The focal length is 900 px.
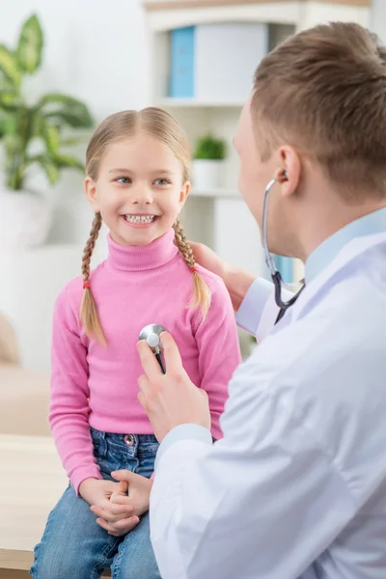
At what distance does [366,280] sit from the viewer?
97cm

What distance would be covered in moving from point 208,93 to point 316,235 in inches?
112

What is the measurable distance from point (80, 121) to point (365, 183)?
11.3ft

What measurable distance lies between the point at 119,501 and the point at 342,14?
2780mm

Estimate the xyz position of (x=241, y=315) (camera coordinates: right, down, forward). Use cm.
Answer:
(9, 5, 167)

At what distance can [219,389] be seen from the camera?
1.43 metres

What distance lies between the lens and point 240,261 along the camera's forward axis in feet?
12.8

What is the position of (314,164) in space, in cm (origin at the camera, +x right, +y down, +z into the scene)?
(14, -14, 101)

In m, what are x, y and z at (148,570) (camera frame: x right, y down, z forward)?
(-0.06, 0.41, 1.29)

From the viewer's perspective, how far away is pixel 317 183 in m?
1.01

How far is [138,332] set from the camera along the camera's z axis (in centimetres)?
144

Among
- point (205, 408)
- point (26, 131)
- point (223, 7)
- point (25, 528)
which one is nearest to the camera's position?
point (205, 408)

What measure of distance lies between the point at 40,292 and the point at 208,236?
3.05 ft

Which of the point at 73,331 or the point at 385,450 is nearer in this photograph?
the point at 385,450

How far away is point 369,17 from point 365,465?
10.2 ft

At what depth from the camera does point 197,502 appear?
0.99 metres

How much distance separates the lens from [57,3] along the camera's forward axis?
14.6 feet

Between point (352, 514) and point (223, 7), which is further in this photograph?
point (223, 7)

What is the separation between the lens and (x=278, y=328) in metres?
1.09

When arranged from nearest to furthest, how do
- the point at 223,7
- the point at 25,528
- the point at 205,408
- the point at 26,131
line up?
the point at 205,408
the point at 25,528
the point at 223,7
the point at 26,131

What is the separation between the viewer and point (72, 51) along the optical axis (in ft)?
14.6

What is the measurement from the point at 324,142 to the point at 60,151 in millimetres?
3680

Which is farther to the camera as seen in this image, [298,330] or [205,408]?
[205,408]
